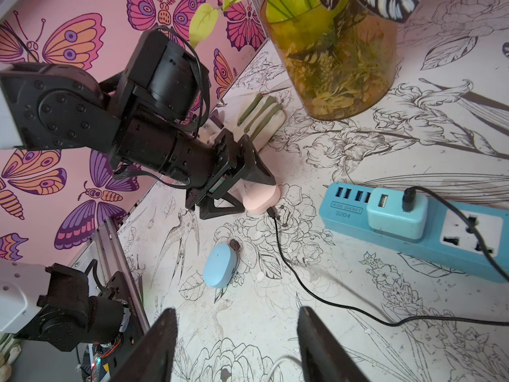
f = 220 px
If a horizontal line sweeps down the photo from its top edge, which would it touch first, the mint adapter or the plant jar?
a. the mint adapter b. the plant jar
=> b.
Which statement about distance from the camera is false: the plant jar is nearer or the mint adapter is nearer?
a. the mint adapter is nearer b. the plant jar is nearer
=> b.
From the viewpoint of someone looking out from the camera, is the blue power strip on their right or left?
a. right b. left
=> a.
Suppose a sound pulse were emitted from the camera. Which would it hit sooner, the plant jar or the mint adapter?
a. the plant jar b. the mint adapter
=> b.
